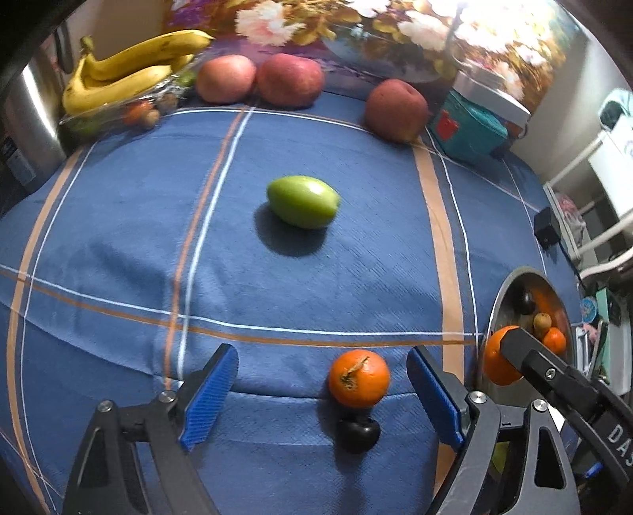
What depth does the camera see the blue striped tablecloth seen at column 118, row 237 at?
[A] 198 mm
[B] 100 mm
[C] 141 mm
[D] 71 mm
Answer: C
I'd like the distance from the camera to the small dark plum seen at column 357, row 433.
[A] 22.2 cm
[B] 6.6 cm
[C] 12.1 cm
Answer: C
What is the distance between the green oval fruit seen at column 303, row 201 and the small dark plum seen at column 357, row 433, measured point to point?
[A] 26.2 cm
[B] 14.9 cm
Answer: B
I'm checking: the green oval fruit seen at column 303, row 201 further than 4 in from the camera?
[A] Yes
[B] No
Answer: A
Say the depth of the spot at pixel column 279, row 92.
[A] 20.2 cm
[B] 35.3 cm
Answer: A
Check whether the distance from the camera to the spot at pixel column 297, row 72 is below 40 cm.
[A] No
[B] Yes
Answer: B
